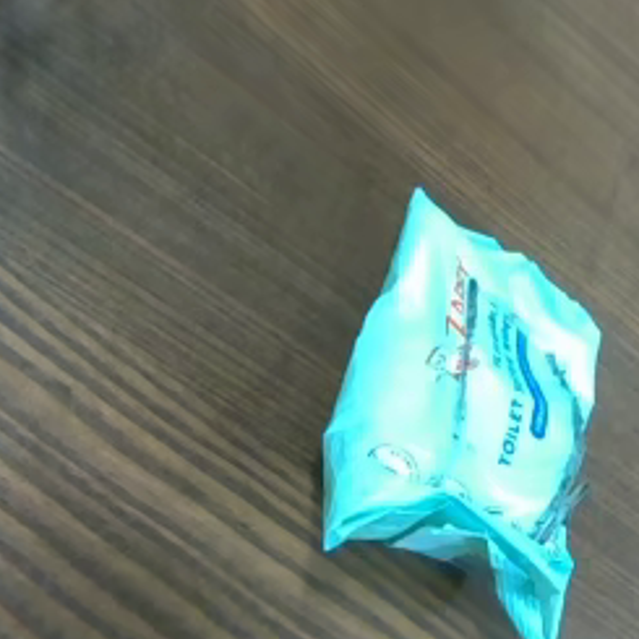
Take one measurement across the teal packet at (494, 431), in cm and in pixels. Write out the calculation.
Actual span ≈ 6.6 cm
Opposite edges: (345, 381), (580, 460)
Span in the image = √((580 - 345)² + (460 - 381)²) = 248 px
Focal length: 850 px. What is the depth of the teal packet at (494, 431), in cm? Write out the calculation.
Depth = focal length × actual span / span in the image = 850 × 6.6 / 248 = 22.6 cm
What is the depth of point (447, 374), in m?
0.221
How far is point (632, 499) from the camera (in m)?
0.284
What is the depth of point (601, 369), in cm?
30.3
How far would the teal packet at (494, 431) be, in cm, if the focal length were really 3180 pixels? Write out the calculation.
Depth = focal length × actual span / span in the image = 3180 × 6.6 / 248 = 84.6 cm
